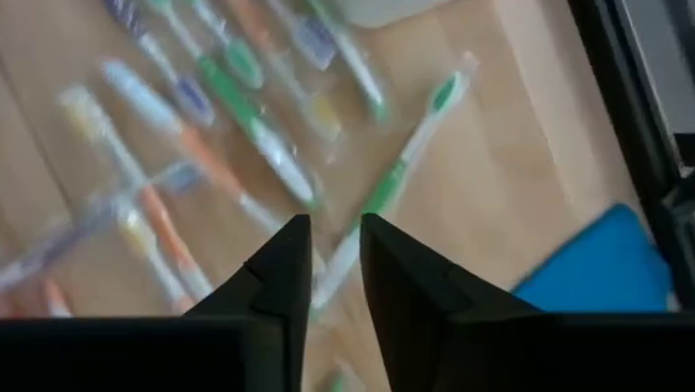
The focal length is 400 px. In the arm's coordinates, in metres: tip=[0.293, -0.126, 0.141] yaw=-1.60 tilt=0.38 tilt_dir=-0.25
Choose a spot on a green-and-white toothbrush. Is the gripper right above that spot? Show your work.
Green-and-white toothbrush: at (388, 189)
Spot straight below the gripper: (301, 197)
Offset right in the image: about 0.057 m
Offset up in the image: about 0.004 m
Image right, in the arm's axes = (cos(yaw), sin(yaw)) = (cos(-1.60), sin(-1.60)) = (-0.029, -1.000)
Image up, in the arm's axes = (-sin(yaw), cos(yaw)) = (1.000, -0.029)
Move = offset right * image right + offset up * image up = 0.057 * (-0.029, -1.000) + 0.004 * (1.000, -0.029) = (0.002, -0.057) m
Target = tip + move = (0.293, -0.126) + (0.002, -0.057) = (0.295, -0.183) m
Distance to move = sqrt(0.002^2 + (-0.057)^2) = 0.057 m
Lined up (within 0.02 m)? 0.057 >= 0.02, so no
